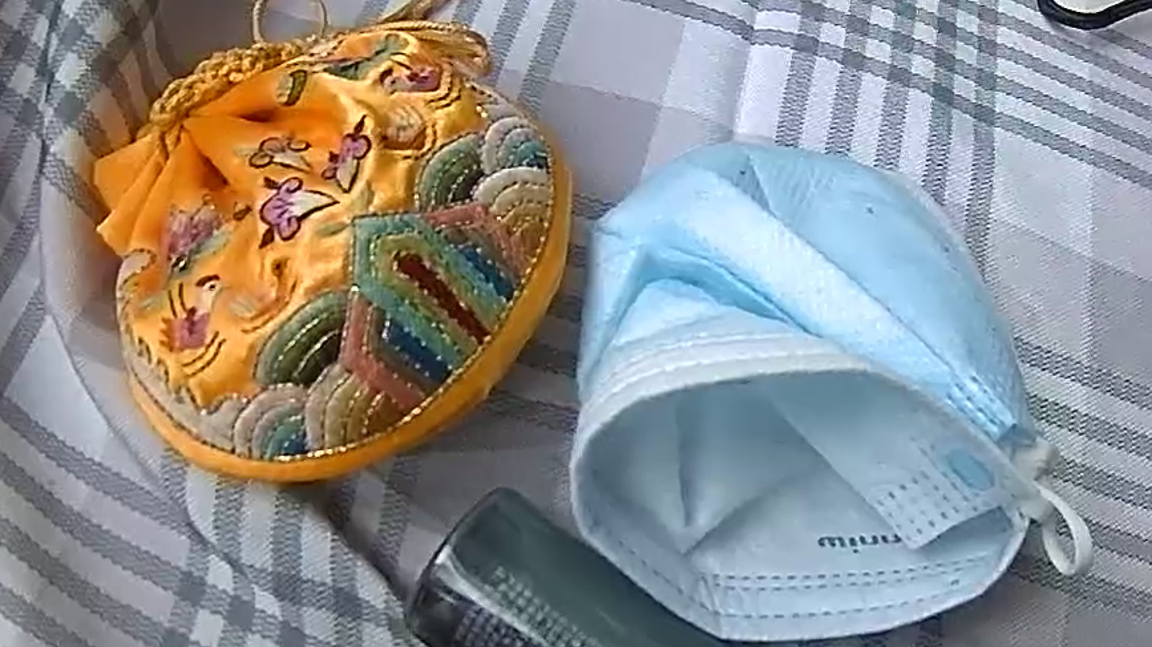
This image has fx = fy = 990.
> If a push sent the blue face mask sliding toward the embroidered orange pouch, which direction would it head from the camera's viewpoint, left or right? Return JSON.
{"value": "left"}
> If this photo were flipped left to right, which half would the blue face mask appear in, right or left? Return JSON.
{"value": "left"}
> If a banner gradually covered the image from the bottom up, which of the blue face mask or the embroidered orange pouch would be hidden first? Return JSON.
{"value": "the blue face mask"}
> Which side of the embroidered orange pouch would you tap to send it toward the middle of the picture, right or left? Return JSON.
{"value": "left"}
